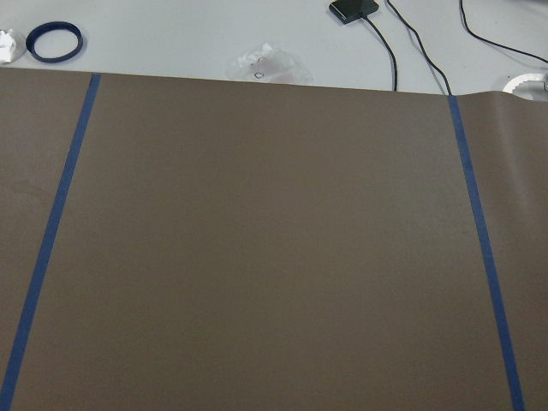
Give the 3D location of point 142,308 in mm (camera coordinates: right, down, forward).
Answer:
(-108, 84, 327)

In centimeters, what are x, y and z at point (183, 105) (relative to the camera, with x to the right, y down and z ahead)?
(-9.0, -10.1, 39.6)

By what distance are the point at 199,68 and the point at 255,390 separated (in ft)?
1.404

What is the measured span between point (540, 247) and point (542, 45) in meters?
0.426

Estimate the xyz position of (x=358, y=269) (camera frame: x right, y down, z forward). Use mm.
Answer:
(76, 56, 357)

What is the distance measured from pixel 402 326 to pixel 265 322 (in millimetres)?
119

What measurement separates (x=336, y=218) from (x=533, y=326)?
198 mm

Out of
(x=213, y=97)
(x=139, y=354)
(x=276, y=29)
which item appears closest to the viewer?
(x=139, y=354)

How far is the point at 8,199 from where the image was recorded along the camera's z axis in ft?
1.137

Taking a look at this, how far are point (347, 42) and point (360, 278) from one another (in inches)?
15.78

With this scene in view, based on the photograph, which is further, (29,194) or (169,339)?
(29,194)

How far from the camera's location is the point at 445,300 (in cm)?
35.4

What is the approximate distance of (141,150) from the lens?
375 millimetres

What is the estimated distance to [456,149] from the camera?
0.410 m

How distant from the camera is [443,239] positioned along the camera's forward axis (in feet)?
1.228

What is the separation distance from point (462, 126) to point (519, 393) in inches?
10.19

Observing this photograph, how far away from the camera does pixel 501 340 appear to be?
1.135 feet

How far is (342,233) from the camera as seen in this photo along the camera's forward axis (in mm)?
367

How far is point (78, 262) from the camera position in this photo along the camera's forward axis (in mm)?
334

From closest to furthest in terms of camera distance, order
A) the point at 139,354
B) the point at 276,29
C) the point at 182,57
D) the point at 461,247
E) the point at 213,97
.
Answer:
the point at 139,354
the point at 461,247
the point at 213,97
the point at 182,57
the point at 276,29

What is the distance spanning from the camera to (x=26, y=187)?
1.153 ft

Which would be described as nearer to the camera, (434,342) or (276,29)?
(434,342)

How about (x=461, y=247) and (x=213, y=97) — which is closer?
(x=461, y=247)
